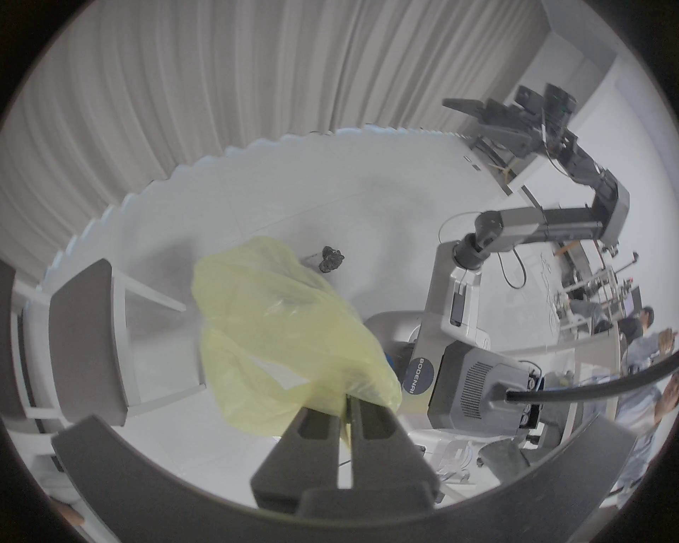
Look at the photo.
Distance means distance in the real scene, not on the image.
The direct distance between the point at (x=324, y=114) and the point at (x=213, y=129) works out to 79.5 cm.
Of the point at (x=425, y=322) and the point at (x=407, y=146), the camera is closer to the point at (x=425, y=322).
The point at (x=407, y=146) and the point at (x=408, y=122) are 42.8 cm apart.
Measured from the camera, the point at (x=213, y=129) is 78.1 cm away.
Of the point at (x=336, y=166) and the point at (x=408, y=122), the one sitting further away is the point at (x=408, y=122).
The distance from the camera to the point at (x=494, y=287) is 113.1 cm.
